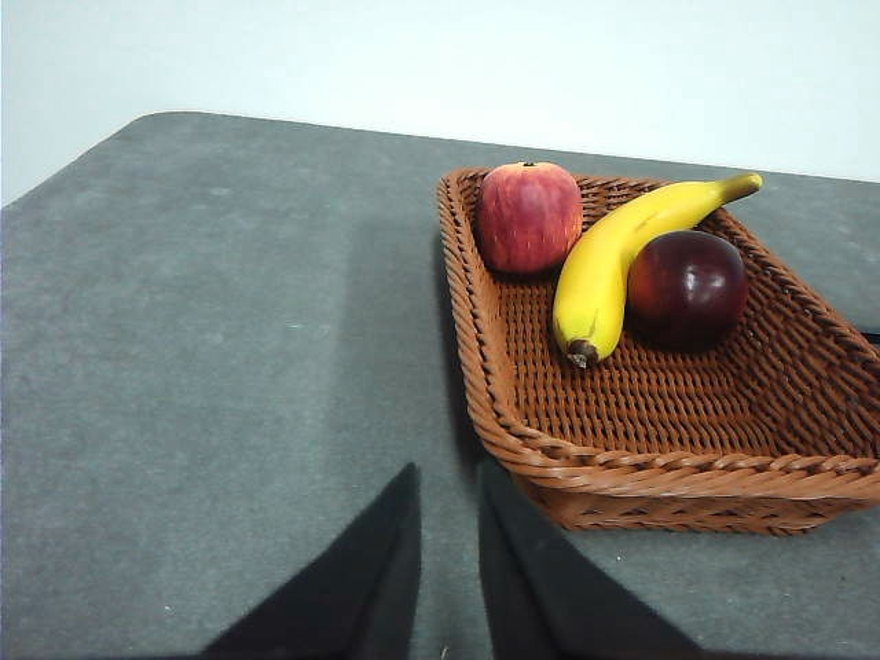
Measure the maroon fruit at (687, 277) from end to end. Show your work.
Physical span ≈ 6.8 cm
Opposite edges: (684, 351), (690, 230)
Span in pixels = √((690 - 684)² + (351 - 230)²) = 121 px
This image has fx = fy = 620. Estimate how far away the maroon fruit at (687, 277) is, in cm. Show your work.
Distance from the camera = focal length × physical span / span in pixels = 620 × 6.8 / 121 = 34.8 cm
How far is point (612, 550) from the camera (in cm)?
25.3
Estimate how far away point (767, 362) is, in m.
0.331
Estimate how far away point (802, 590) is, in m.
0.248
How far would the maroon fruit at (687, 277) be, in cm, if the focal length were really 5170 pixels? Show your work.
Distance from the camera = focal length × physical span / span in pixels = 5170 × 6.8 / 121 = 290.5 cm
